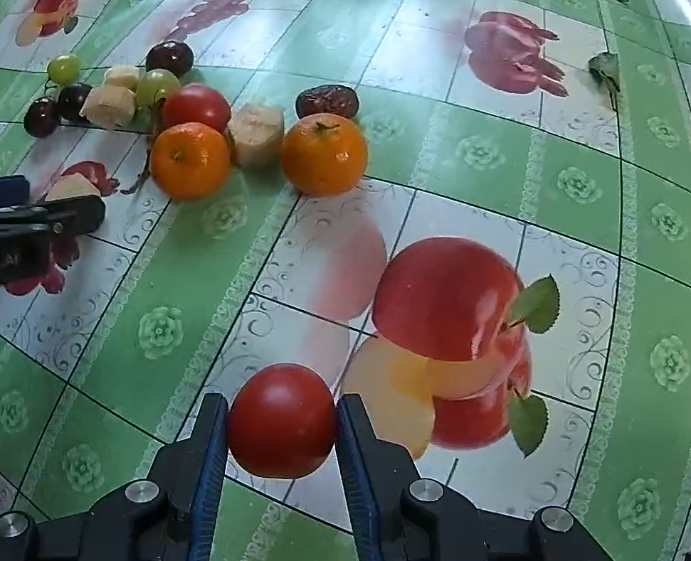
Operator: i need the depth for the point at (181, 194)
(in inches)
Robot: About 7.0 in
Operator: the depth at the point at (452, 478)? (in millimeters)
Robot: About 138 mm
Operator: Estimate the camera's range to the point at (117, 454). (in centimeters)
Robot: About 14.7 cm
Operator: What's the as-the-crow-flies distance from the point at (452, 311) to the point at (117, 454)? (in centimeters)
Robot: About 14.3 cm
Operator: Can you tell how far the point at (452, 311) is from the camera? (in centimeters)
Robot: About 16.4 cm
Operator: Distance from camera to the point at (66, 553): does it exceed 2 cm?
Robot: Yep
